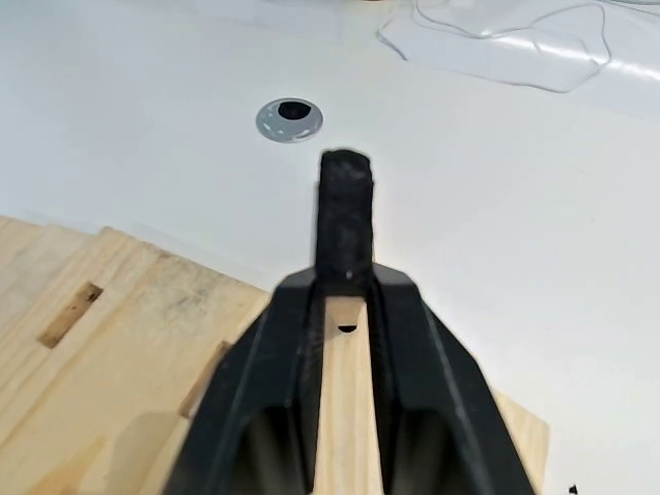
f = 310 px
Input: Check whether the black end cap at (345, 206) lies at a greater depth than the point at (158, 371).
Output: No
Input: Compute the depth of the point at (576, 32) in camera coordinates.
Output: ~36.5 cm
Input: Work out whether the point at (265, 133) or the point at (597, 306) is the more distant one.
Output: The point at (265, 133)
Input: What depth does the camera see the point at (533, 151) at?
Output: ~25.9 cm
